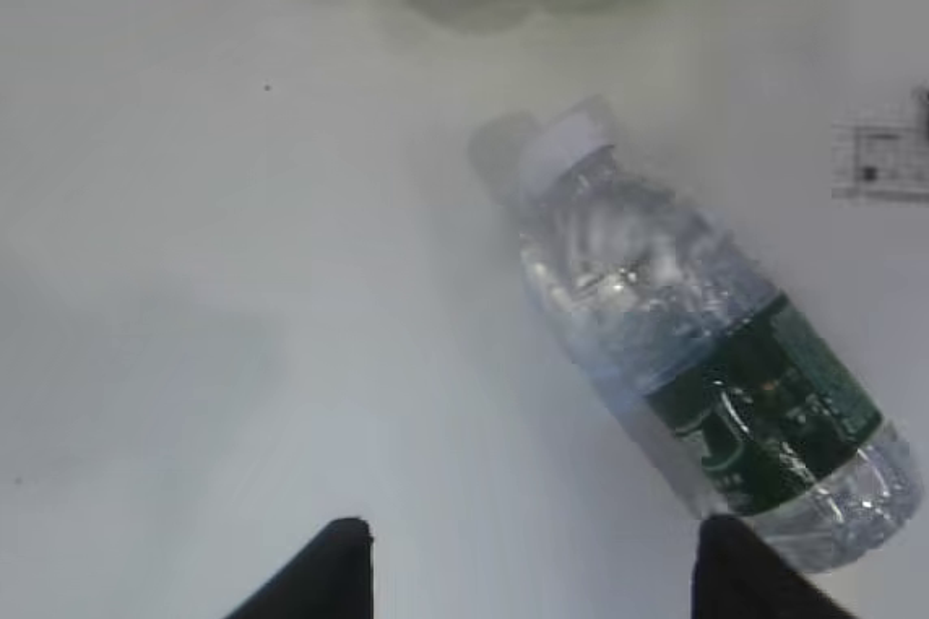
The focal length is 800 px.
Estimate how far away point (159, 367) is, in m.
0.295
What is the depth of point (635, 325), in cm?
26.3
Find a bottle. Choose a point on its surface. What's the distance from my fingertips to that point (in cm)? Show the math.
Where the fingertips would meet: at (535, 573), depth ~ 12.0 cm
Bottle: at (707, 341), depth ~ 25.5 cm
Forward = object depth - fingertip depth = 25.5 - 12.0 = 13.5 cm
Right of the fingertips ~ 5.7 cm
Down from the fingertips ~ -3.8 cm
Straight-line distance = sqrt(forward**2 + right**2 + down**2) = sqrt(13.5**2 + 5.7**2 + (-3.8)**2) = 15.1 cm
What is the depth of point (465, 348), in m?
0.304
